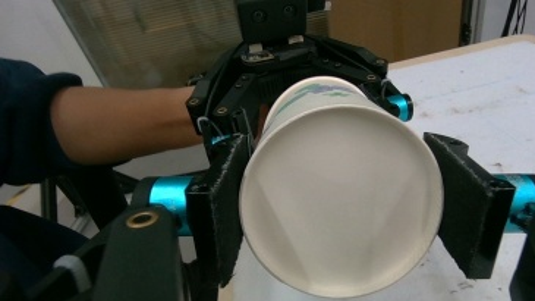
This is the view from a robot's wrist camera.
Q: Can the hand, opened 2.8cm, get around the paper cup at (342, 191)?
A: no
